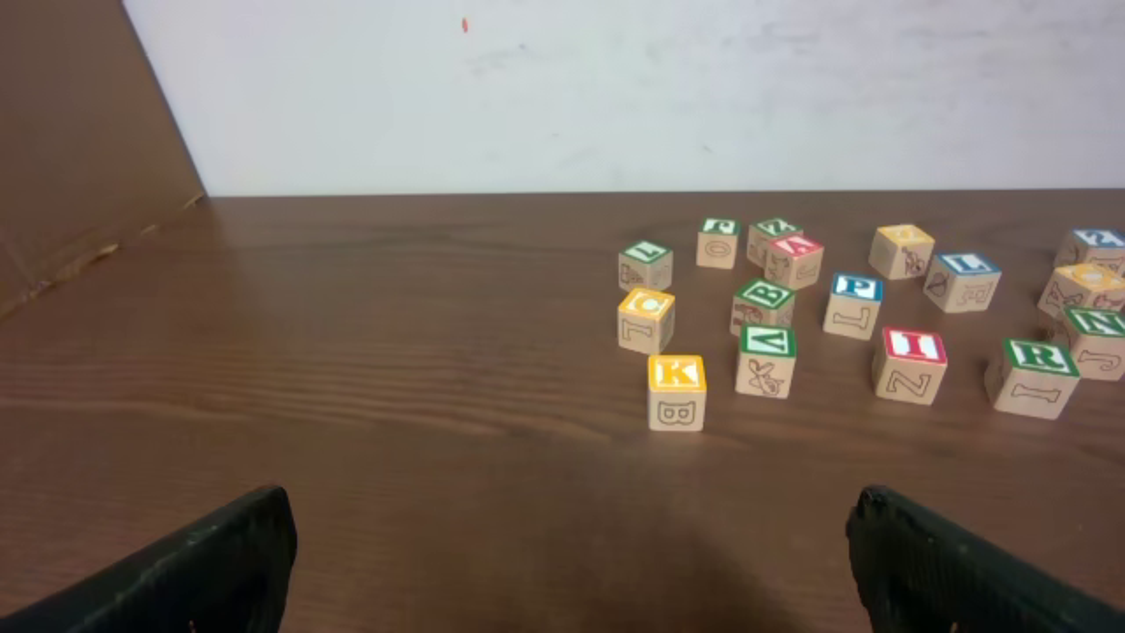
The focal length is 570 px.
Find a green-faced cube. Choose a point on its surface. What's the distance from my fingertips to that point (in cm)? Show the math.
Where the fingertips would meet: pixel (561, 519), depth ≈ 9.5 cm
Green-faced cube: pixel (645, 257), depth ≈ 41.8 cm
Forward = object depth - fingertip depth = 41.8 - 9.5 = 32.3 cm
Right of the fingertips ≈ 5.9 cm
Down from the fingertips ≈ -7.7 cm
Distance = √(forward² + right² + down²) = √(32.3² + 5.9² + (-7.7)²) = 33.7 cm
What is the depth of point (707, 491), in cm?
28.2
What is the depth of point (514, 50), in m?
0.543
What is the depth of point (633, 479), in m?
0.291
